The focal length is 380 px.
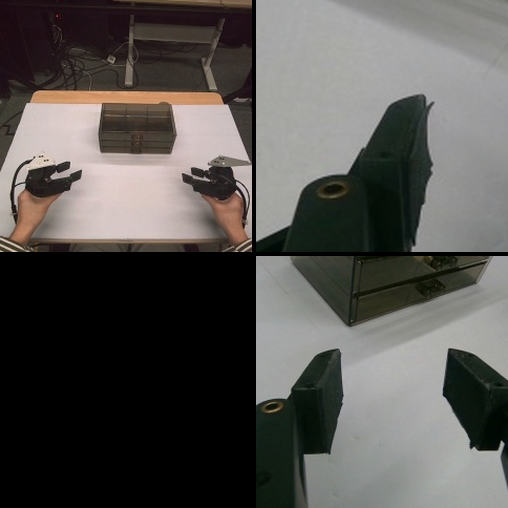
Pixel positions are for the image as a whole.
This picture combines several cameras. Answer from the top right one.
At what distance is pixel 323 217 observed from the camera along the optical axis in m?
0.07

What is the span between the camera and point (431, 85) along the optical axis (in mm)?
190

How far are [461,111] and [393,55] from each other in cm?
5.7

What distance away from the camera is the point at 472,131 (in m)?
0.17

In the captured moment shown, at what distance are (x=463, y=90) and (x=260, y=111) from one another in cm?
11.2

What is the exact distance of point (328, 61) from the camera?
226 millimetres

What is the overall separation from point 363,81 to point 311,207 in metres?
0.14

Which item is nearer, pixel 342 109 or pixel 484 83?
pixel 484 83

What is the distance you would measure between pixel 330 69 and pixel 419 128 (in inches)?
5.59

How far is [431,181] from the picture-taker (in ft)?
0.53

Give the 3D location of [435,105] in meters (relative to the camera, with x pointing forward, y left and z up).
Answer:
(0.182, -0.026, 0.010)

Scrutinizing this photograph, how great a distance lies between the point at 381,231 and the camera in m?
0.08

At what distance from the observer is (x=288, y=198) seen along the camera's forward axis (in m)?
0.18

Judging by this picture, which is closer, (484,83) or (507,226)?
(507,226)

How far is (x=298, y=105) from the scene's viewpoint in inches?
8.48

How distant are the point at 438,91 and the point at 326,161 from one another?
0.06 meters

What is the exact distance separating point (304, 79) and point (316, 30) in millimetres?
39

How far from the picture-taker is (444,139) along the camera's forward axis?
6.71 inches

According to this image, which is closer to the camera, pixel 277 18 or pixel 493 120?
pixel 493 120

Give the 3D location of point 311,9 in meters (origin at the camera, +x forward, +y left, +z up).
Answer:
(0.261, 0.044, 0.076)

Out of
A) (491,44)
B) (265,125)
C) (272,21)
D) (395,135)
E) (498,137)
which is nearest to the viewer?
(395,135)

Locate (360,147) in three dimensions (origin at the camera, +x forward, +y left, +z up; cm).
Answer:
(18.5, 0.9, -1.0)

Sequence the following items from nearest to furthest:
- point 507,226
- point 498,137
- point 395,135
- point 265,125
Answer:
point 395,135 → point 507,226 → point 498,137 → point 265,125
